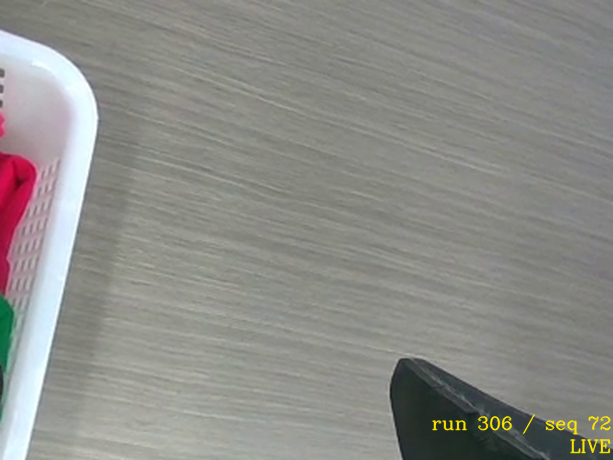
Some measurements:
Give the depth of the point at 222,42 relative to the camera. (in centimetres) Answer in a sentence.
The distance between the lens and the point at 222,42 is 47.6 centimeters.
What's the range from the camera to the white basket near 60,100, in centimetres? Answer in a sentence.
Seen from the camera, the white basket near 60,100 lies at a depth of 32.1 centimeters.
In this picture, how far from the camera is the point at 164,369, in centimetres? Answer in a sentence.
Relative to the camera, the point at 164,369 sits at a depth of 41.8 centimeters.
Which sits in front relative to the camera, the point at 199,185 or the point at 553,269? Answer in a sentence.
Of the two, the point at 199,185 and the point at 553,269, the one nearest the camera is the point at 199,185.
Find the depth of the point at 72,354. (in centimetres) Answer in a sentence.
The z-distance from the camera to the point at 72,354 is 39.5 centimeters.
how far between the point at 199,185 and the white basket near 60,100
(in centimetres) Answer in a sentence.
The straight-line distance between the point at 199,185 and the white basket near 60,100 is 14.2 centimeters.
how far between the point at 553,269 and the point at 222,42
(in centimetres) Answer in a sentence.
The Euclidean distance from the point at 553,269 to the point at 222,42 measures 32.4 centimeters.
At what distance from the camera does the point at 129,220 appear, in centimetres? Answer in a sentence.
The camera sees the point at 129,220 at a depth of 42.5 centimeters.
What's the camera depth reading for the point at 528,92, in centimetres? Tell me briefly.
The point at 528,92 sits 58.6 centimeters from the camera.
